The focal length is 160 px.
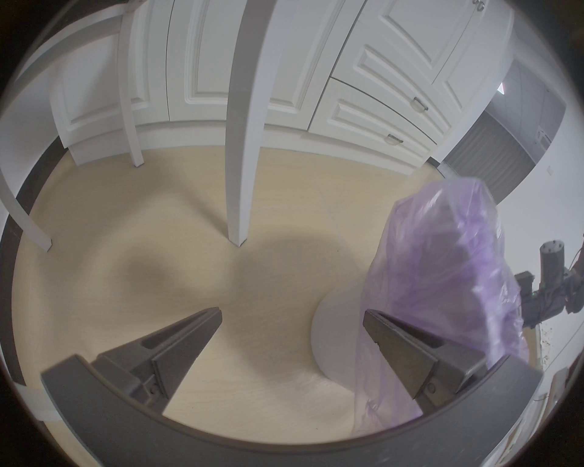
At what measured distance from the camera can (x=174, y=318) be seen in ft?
0.59

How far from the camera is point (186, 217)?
0.887ft

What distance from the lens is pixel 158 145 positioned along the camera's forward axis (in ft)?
1.10

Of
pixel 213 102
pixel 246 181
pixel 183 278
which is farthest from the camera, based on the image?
pixel 213 102

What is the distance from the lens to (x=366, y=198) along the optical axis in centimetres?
48.9

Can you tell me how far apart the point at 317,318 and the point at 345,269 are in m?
0.13

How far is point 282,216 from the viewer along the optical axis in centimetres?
34.2

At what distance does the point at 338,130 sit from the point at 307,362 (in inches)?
24.83

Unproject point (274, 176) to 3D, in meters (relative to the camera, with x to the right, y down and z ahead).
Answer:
(-0.047, -0.156, 0.410)

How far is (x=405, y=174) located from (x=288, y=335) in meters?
1.05

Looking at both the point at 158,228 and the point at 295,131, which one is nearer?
the point at 158,228

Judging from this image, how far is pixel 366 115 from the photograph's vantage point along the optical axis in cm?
42.4

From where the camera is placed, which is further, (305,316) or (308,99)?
(308,99)

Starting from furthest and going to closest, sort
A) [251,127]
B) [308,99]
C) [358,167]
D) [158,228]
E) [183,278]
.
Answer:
[358,167] > [308,99] > [158,228] > [183,278] > [251,127]

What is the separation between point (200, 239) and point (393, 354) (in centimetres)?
29.6

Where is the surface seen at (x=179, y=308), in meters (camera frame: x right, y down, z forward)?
(-0.166, 0.111, 0.189)

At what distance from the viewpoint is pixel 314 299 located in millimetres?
263

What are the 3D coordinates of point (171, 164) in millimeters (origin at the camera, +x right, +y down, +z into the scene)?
(-315, -183, 330)

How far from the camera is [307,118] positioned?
408mm

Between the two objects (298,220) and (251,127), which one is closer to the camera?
(251,127)

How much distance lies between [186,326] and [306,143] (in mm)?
579

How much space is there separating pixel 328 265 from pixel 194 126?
499mm

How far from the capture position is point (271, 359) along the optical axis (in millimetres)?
191
